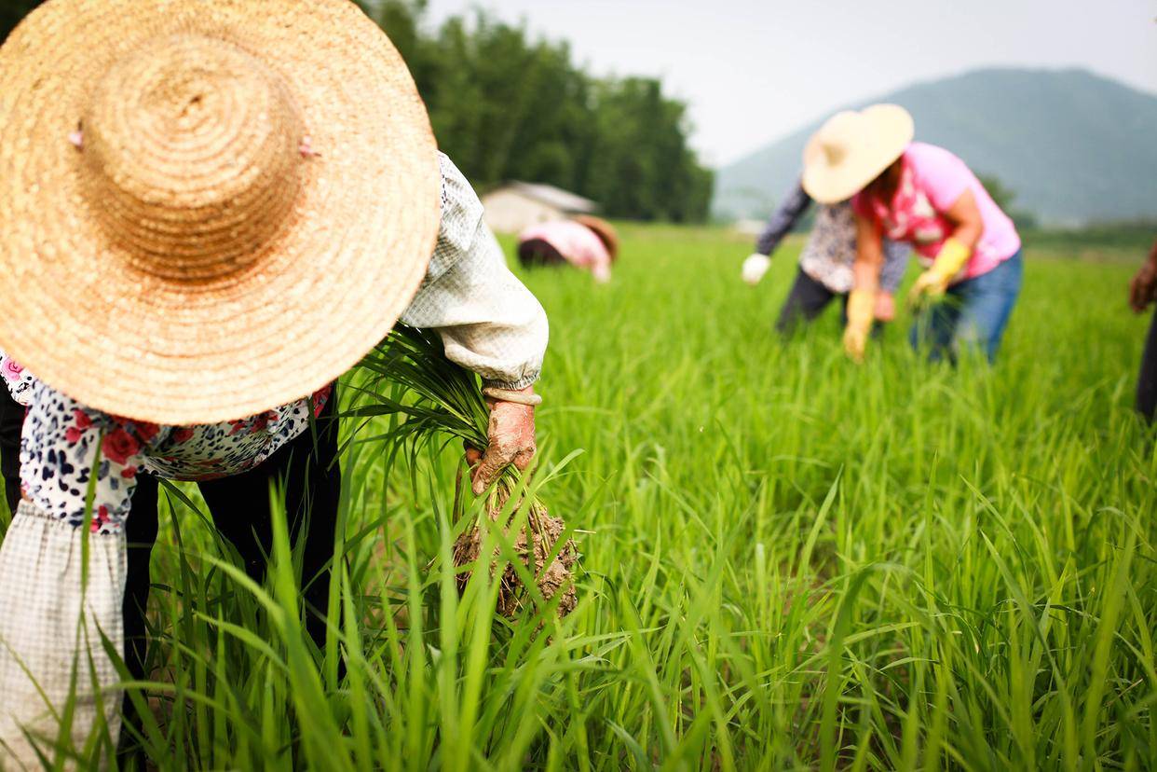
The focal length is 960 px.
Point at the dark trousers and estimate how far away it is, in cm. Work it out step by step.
Pixel: (809, 303)
Opposite edges: (780, 310), (847, 297)
Size in pixels = √((847 − 780)² + (310 − 297)²) = 68 px
Real size ≈ 21.4 cm
Distance = focal length × real size / size in pixels = 960 × 21.4 / 68 = 302.1 cm
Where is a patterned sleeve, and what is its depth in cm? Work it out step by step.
Pixel: (477, 296)
Opposite edges: (442, 158), (511, 387)
Size in pixels = √((511 − 442)² + (387 − 158)²) = 239 px
Real size ≈ 28.6 cm
Distance = focal length × real size / size in pixels = 960 × 28.6 / 239 = 114.9 cm
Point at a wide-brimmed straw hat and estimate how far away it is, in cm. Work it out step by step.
Pixel: (854, 151)
Opposite edges: (803, 187), (907, 111)
Size in pixels = √((907 − 803)² + (187 − 111)²) = 129 px
Real size ≈ 34.4 cm
Distance = focal length × real size / size in pixels = 960 × 34.4 / 129 = 256.0 cm
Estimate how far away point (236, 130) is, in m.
0.915
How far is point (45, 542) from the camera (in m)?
0.969
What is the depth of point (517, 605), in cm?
125.8
